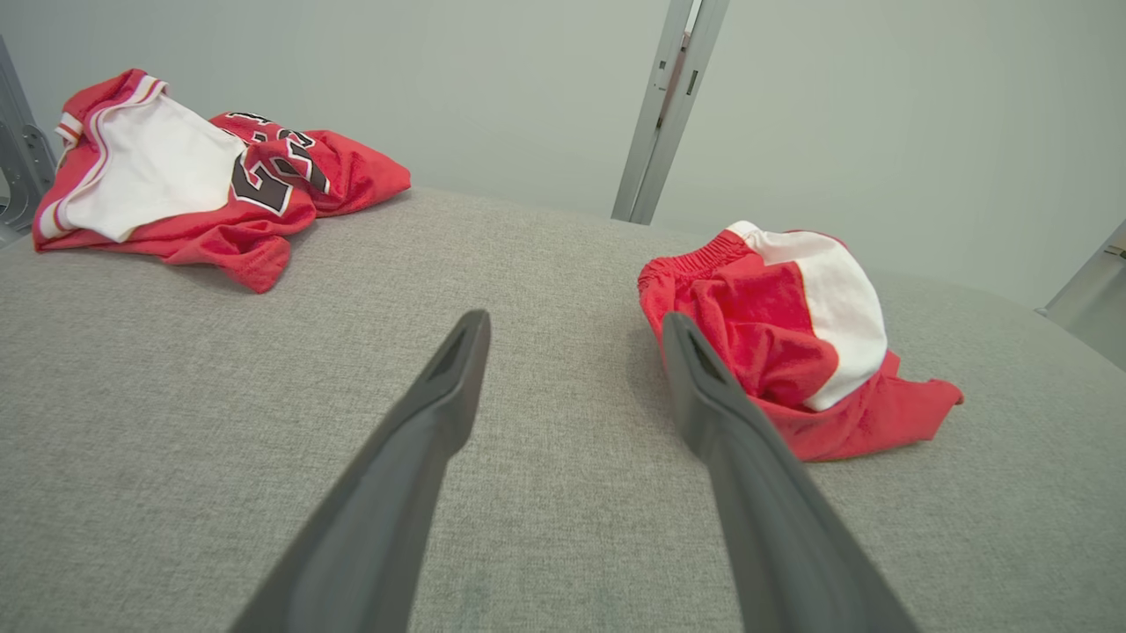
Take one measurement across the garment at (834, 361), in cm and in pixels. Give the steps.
Actual size: about 17.2 cm
Opposite edges: (699, 248), (927, 440)
Apparent size = sqrt((927 - 699)^2 + (440 - 248)^2) = 298 px
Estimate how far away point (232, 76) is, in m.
0.626
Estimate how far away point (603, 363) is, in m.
0.255
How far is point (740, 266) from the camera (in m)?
0.234
